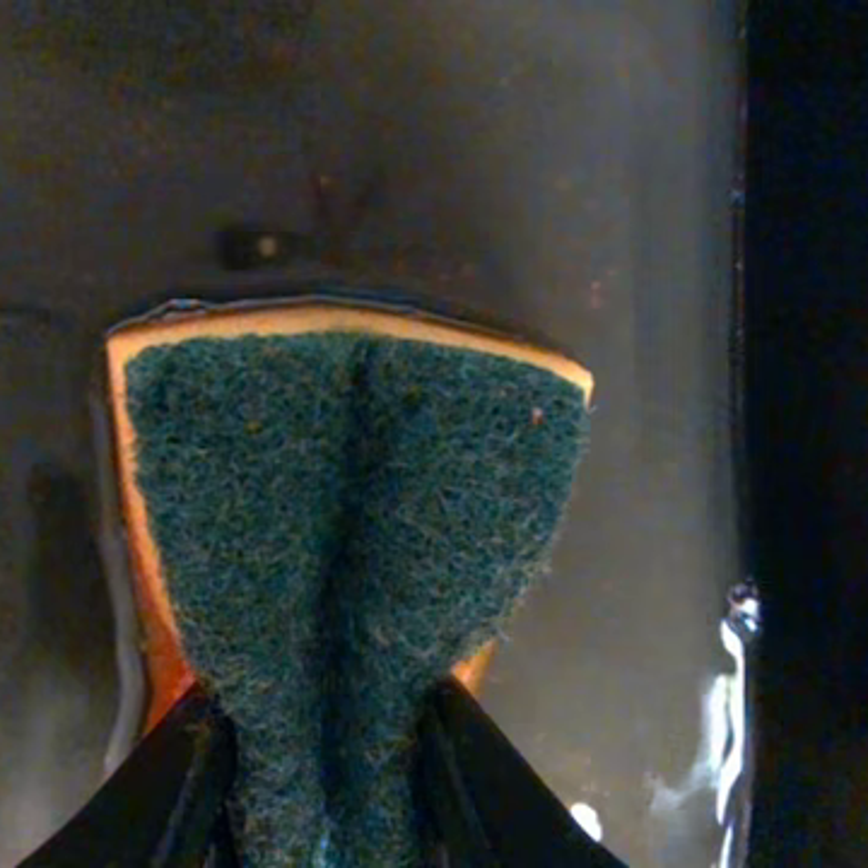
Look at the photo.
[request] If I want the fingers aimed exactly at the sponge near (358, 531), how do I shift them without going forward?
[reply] Right 0.4 cm / up 2.4 cm
